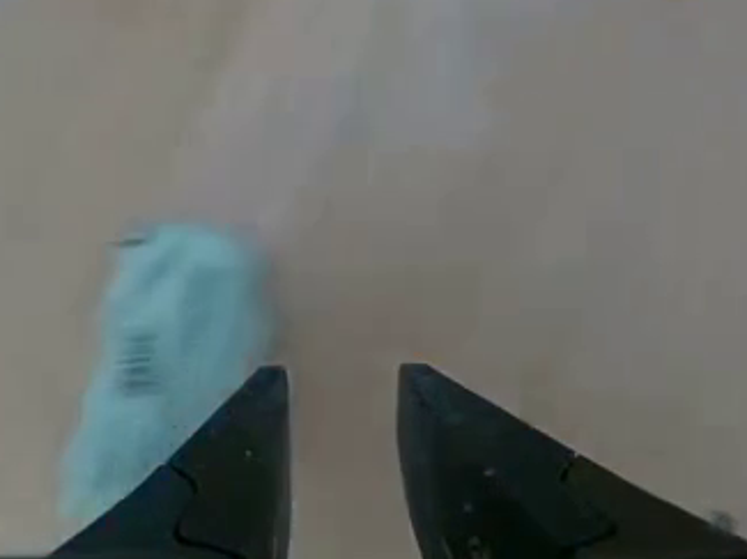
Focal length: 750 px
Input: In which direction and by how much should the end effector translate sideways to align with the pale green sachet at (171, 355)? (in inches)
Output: left 1
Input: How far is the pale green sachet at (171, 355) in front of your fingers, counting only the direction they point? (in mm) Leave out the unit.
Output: 24
